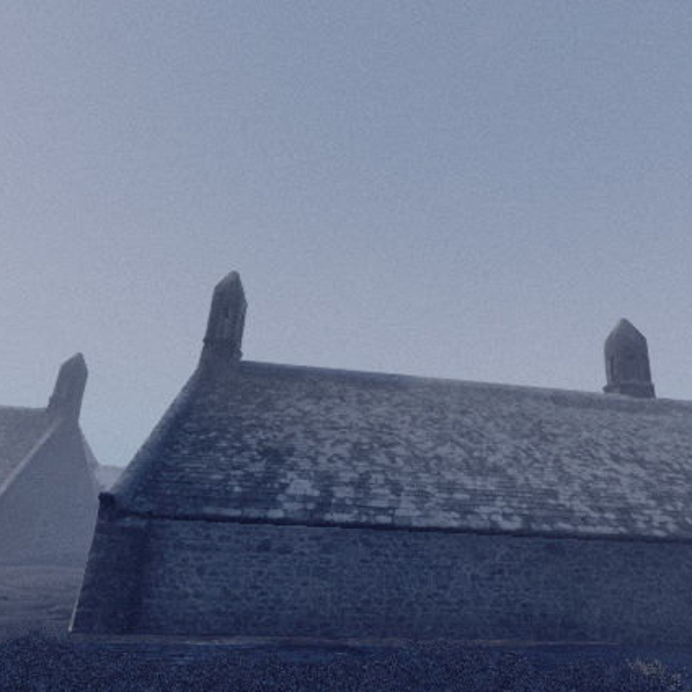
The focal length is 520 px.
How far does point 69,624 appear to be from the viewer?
47.9ft

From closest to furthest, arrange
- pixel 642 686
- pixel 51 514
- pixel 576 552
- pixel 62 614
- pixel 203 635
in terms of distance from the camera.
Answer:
1. pixel 642 686
2. pixel 203 635
3. pixel 576 552
4. pixel 62 614
5. pixel 51 514

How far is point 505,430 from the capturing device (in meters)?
19.8

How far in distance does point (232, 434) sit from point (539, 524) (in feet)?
33.6

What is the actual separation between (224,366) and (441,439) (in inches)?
366

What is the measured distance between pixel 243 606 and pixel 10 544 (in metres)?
23.8

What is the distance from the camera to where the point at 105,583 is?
13.9m

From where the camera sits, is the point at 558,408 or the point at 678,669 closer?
the point at 678,669

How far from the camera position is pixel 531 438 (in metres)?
19.4

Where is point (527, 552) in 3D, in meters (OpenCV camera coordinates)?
(5.40, 6.11, 14.87)

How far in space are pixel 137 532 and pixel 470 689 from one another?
31.3 feet

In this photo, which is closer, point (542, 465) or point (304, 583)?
point (304, 583)

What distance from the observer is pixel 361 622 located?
46.4 feet

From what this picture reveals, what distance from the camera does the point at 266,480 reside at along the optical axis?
16.1 meters

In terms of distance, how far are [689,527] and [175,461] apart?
53.0 feet

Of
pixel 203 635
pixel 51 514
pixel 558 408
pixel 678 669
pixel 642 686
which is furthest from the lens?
pixel 51 514

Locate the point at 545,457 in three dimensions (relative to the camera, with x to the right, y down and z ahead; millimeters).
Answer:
(7301, 4112, 18226)

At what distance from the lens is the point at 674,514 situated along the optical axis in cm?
1594

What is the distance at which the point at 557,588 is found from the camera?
575 inches

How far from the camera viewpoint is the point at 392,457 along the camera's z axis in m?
17.6

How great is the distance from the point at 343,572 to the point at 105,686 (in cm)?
701

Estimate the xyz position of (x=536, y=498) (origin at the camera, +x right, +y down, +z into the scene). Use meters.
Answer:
(6.16, 4.95, 16.20)

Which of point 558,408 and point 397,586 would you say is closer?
point 397,586
